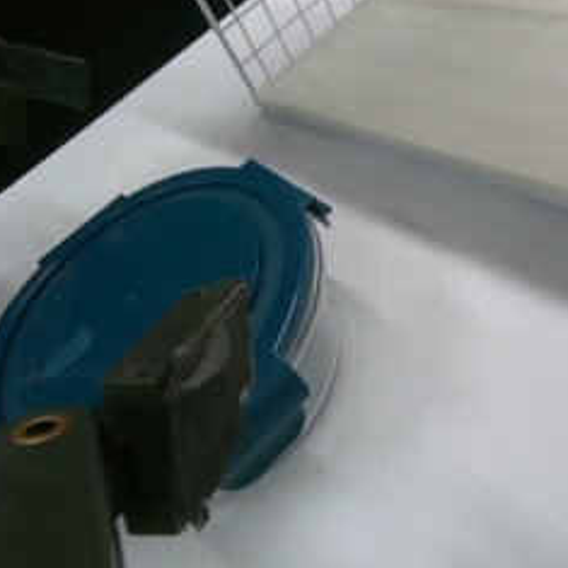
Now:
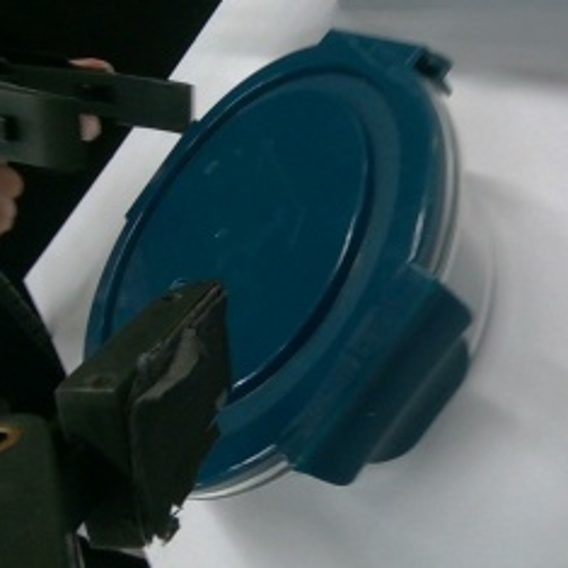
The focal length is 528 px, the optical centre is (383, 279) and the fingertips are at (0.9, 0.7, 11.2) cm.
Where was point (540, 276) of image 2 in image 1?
[371, 370]
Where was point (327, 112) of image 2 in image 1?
[234, 221]
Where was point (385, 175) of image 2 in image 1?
[270, 277]
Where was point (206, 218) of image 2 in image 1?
[118, 282]
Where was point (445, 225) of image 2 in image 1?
[305, 323]
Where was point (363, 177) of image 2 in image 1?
[254, 276]
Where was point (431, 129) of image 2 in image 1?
[307, 250]
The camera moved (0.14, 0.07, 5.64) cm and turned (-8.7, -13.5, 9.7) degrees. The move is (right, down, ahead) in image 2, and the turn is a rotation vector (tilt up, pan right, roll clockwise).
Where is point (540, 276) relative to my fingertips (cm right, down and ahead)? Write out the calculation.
Match in image 1: (371, 370)
Lens distortion: small
With the camera's turn undone = (371, 370) rotated by (8.7, 13.5, -9.7) degrees = (505, 280)
Parallax in x = 505 - 540 = -35 px
Pixels from centre = 505 - 383 = 122 px
Depth = (focal length × move right - pixels from centre × move ahead) / parallax = (528 × 0.14 - 122 × 5.64) / (-35) = (73.92 - 688.08) / (-35) = -614.16 / (-35) = 17.5 cm
Right of the camera = (x - centre x) × depth / focal length = (540 - 383) × 17.5 / 528 = 5.2 cm
Down from the camera = (y - centre y) × depth / focal length = (276 - 279) × 17.5 / 528 = -0.1 cm
From the fingertips = (right, down, depth) - fingertips = (5.2, -0.1, 17.5) - (0.9, 0.7, 11.2) = (4.3, -0.8, 6.3) cm
Is that point where the fingertips would close? no
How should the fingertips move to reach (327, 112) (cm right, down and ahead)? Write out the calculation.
Match in image 1: (234, 221)
Lens distortion: small
With the camera's turn undone = (234, 221) rotated by (8.7, 13.5, -9.7) degrees = (346, 157)
Parallax in y = 157 - 112 = 45 px
Pixels from centre = 157 - 279 = -122 px
Depth = (focal length × move down - pixels from centre × move ahead) / parallax = (528 × 0.07 - (-122) × 5.64) / 45 = (36.96 - (-688.08)) / 45 = 725.04 / 45 = 16.1 cm
Right of the camera = (x - centre x) × depth / focal length = (327 - 383) × 16.1 / 528 = -1.7 cm
Down from the camera = (y - centre y) × depth / focal length = (112 - 279) × 16.1 / 528 = -5.1 cm
From the fingertips = (right, down, depth) - fingertips = (-1.7, -5.1, 16.1) - (0.9, 0.7, 11.2) = (-2.6, -5.8, 4.9) cm
Is that point where the fingertips would close? no
